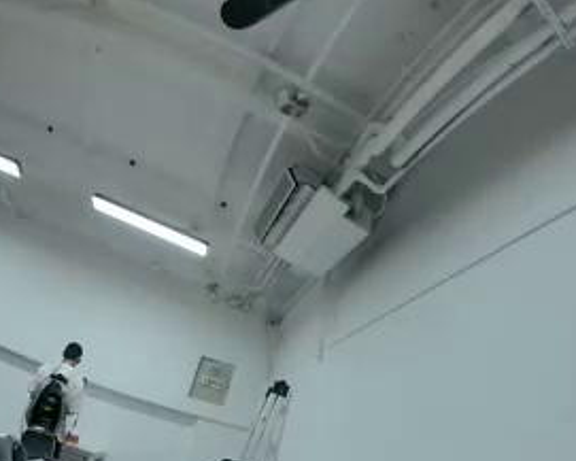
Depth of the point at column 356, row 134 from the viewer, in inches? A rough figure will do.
Approximately 107 inches.
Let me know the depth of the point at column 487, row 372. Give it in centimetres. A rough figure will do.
Approximately 99 centimetres.
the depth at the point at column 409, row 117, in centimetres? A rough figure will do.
Approximately 173 centimetres.
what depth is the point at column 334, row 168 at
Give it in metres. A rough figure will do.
Approximately 2.62 metres.
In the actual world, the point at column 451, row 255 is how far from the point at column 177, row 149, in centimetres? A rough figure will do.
Approximately 282 centimetres.
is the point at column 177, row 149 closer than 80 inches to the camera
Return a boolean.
False
